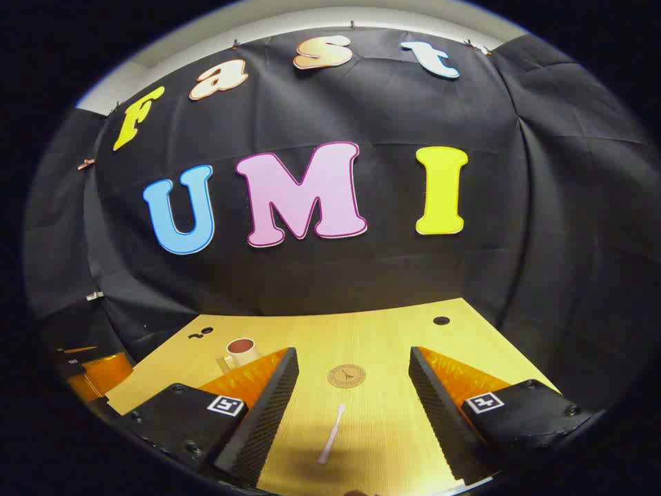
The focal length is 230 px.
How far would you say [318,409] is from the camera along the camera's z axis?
0.34m

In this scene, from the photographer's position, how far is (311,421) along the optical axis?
0.989 ft

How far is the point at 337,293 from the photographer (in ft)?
2.40

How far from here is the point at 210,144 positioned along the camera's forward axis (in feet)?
1.84

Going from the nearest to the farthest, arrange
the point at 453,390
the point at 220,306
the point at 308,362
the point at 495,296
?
the point at 453,390 < the point at 308,362 < the point at 495,296 < the point at 220,306

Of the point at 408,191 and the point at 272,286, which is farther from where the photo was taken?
the point at 272,286

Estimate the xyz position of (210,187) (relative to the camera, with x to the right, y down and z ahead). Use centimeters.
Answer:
(-37.8, -21.5, 60.5)

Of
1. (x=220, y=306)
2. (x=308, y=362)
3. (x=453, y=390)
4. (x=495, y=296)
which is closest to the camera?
(x=453, y=390)

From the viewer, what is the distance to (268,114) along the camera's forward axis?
1.781 feet

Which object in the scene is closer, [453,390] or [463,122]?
[453,390]

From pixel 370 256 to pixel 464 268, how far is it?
0.34 metres

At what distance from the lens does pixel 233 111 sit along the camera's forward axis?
53.2 cm

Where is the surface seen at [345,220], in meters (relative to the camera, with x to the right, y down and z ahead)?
(0.042, -0.089, 0.643)

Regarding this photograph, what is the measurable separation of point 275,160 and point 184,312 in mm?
800

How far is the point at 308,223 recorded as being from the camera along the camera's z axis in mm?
646

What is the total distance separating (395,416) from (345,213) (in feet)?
1.93

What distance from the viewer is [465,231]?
62.7 centimetres

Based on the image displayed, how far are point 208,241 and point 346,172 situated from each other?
50.0 centimetres

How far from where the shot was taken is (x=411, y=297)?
721 mm

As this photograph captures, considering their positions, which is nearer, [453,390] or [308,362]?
[453,390]

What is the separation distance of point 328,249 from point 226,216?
1.123ft

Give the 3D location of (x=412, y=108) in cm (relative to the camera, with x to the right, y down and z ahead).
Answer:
(24.1, -48.9, 52.4)

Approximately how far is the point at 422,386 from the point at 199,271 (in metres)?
0.82
